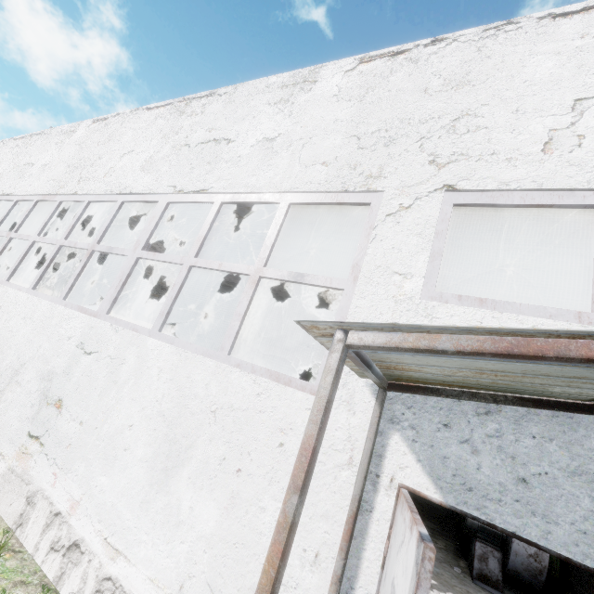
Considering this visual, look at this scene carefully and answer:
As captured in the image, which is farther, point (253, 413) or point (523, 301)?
point (523, 301)

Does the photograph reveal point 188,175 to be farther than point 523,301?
No

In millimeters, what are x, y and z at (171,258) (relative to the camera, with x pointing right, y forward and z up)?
(-1985, 4688, 608)

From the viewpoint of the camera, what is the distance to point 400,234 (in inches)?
128

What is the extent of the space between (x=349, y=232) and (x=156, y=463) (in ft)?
21.8

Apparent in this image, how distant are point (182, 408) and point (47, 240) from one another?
5950 millimetres

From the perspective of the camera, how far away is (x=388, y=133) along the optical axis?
12.9ft

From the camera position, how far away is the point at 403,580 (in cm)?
149

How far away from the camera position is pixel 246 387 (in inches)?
127

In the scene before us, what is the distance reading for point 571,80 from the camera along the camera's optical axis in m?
3.20

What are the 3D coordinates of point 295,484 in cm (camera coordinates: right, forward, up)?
(-1, 121, -76)

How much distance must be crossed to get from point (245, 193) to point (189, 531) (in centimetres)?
425

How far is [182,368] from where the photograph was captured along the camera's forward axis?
3.66 metres

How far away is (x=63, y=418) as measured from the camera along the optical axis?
412 centimetres

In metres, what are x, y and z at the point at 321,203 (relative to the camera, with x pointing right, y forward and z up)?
(0.33, 3.96, 1.24)

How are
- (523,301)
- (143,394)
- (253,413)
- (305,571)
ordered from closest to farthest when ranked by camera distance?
(305,571) → (253,413) → (143,394) → (523,301)

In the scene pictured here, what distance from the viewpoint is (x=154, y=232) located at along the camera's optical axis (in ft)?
17.3

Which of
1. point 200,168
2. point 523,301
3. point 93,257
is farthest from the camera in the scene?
point 523,301

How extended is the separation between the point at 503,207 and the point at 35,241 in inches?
362

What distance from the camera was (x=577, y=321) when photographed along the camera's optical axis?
2.36 m

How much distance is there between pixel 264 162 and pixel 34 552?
578 centimetres

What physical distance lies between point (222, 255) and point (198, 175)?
312 inches

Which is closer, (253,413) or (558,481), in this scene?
(558,481)
